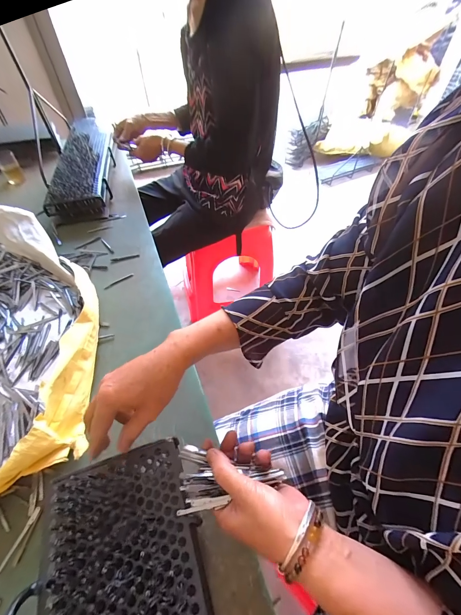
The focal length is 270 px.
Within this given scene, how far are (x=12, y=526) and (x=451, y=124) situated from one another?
597 mm

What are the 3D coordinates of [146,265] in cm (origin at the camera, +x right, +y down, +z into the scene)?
(-19.6, -9.7, 61.9)

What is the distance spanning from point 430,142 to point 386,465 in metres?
0.263

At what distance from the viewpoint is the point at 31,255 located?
0.616 metres

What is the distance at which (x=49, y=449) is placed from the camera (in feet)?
1.095

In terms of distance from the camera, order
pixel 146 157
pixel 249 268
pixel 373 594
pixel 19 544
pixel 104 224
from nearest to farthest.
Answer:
pixel 373 594
pixel 19 544
pixel 104 224
pixel 146 157
pixel 249 268

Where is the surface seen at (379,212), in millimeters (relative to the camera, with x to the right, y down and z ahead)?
(136, -87, 245)

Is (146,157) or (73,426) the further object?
(146,157)

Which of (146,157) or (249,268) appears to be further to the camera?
(249,268)

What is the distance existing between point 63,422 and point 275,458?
311 millimetres

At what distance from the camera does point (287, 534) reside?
22.5 cm

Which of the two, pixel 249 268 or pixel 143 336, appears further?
pixel 249 268

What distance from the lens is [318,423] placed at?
0.406 meters

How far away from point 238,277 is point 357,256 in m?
1.208

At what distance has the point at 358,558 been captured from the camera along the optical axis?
0.226 meters

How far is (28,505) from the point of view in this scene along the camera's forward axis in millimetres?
343

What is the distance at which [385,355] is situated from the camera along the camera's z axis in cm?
24.5

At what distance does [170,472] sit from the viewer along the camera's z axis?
0.305m

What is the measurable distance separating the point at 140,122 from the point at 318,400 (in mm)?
978

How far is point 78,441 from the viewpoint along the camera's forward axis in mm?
348

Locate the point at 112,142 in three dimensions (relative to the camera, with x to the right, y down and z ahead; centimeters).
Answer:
(-39.1, -54.6, 87.8)

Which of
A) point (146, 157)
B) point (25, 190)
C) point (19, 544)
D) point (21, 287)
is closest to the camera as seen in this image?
point (19, 544)

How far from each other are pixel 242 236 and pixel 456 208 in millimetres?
748
